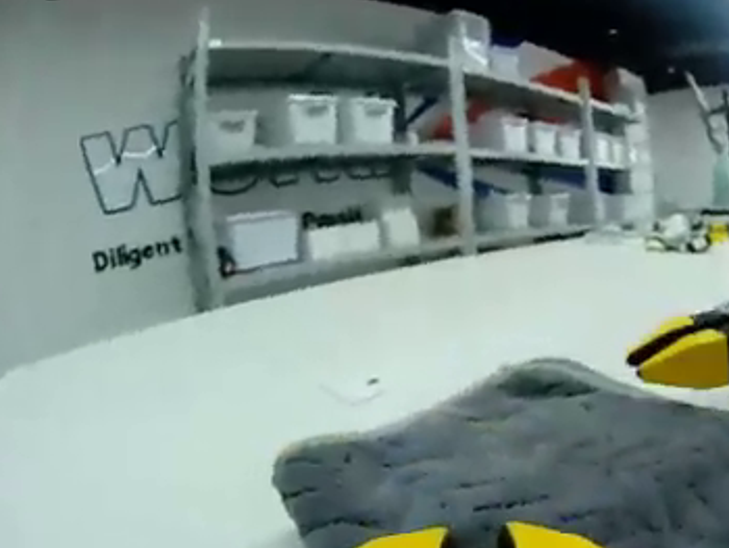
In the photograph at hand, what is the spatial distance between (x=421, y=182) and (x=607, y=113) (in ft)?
7.150

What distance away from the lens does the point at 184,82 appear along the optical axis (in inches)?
90.21

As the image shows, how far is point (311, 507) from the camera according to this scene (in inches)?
5.45

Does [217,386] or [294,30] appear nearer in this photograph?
[217,386]

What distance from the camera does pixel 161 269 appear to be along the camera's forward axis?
2299 millimetres

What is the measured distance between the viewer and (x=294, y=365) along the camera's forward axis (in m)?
0.419

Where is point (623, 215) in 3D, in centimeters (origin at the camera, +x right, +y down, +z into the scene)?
(260.0, -67.3, 395.1)

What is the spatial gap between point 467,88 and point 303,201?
1.435 meters

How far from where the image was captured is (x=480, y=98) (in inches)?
128.63

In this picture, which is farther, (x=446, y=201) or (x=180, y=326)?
(x=446, y=201)

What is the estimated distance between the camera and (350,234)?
8.300 feet

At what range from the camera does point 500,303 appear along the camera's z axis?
1.852ft

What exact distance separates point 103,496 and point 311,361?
0.802ft

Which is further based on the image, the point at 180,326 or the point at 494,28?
the point at 494,28

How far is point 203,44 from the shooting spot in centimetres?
172.0

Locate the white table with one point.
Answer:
(107, 521)

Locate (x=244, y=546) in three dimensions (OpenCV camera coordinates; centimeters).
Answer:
(-6.0, 11.5, 16.3)

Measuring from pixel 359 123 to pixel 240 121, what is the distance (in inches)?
23.55
